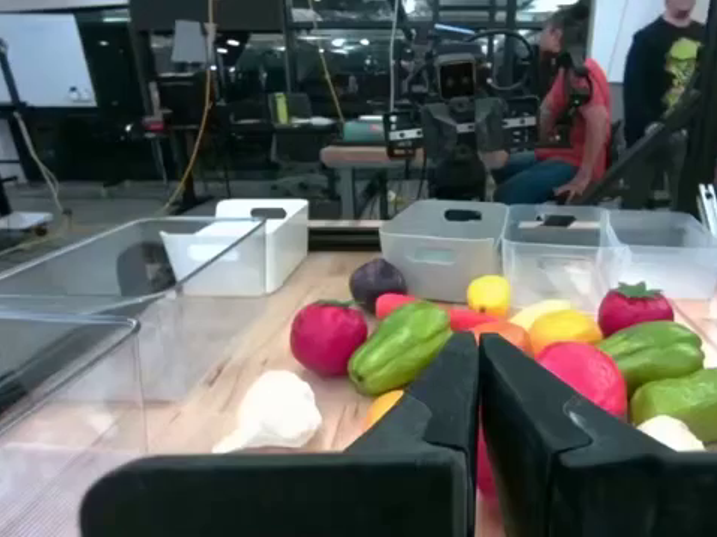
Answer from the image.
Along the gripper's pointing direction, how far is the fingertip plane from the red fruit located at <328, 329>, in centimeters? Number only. 27.0
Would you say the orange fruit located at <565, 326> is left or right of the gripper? right
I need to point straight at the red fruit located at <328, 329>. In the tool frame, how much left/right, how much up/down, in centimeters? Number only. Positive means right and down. (-9.7, 12.8)
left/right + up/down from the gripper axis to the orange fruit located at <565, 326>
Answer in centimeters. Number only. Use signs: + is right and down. (10.5, 13.2)
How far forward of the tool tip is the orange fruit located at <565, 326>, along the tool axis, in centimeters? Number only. 28.4
